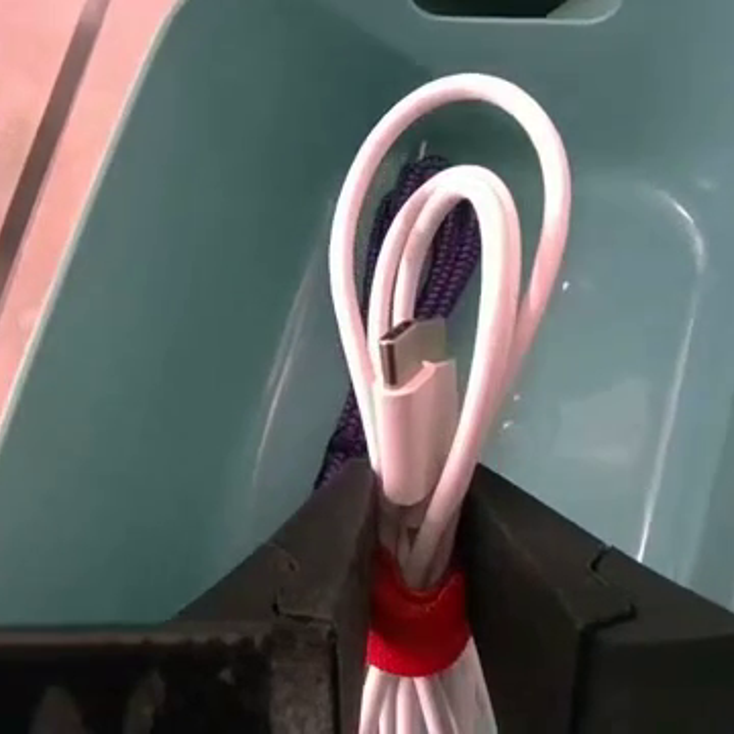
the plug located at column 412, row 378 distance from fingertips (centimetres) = 2.7
